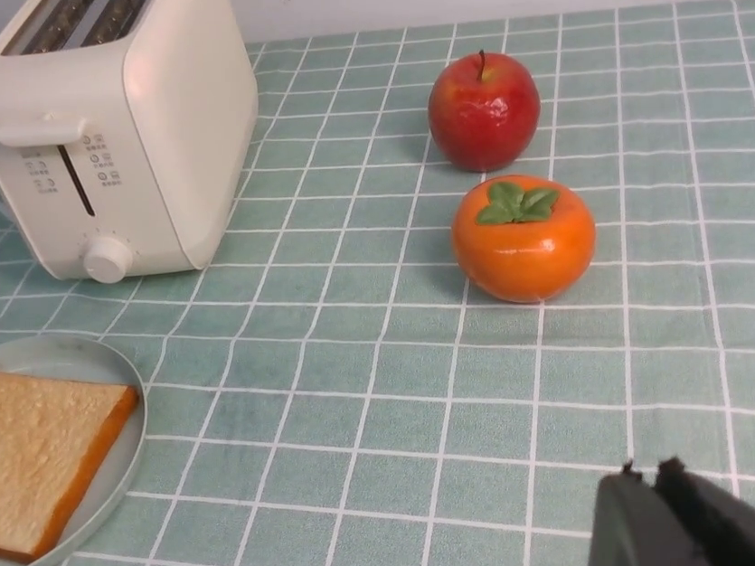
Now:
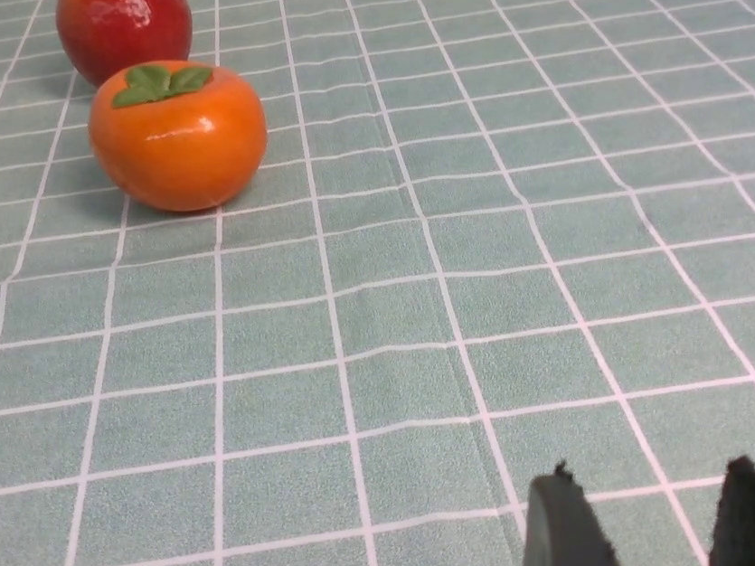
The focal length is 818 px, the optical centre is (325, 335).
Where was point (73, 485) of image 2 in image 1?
[424, 523]
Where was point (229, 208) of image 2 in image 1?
[551, 302]
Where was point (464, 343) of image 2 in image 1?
[737, 477]
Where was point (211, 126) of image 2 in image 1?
[551, 248]
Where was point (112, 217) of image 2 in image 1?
[455, 293]
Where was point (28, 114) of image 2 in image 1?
[392, 175]
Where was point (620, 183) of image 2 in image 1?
out of view
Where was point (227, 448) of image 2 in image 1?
[535, 523]
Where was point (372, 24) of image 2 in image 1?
[703, 115]
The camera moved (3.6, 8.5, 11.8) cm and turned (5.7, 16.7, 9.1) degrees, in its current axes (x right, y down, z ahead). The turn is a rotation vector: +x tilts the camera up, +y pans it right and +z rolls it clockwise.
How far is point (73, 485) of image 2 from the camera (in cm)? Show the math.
Same point in image 1: (424, 523)
Lens distortion: small
Without the rotation = (424, 523) rotated by (-5.7, -16.7, -9.1) degrees = (220, 612)
Shift in x = 220 − 73 = 147 px
Pixels from centre = 220 − 325 = -105 px
Depth = (focal length × move right − pixels from centre × move ahead) / shift = (818 × 3.6 − (-105) × 11.8) / 147 = (2944.8 − (-1239)) / 147 = 4183.8 / 147 = 28.5 cm
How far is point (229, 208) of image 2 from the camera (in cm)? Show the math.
Same point in image 1: (551, 302)
Lens distortion: small
Without the rotation = (551, 302) rotated by (-5.7, -16.7, -9.1) degrees = (306, 368)
Shift in y = 368 − 208 = 160 px
Pixels from centre = 368 − 335 = 33 px
Depth = (focal length × move down − pixels from centre × move ahead) / shift = (818 × 8.5 − 33 × 11.8) / 160 = (6953 − 389.4) / 160 = 6563.6 / 160 = 41.0 cm
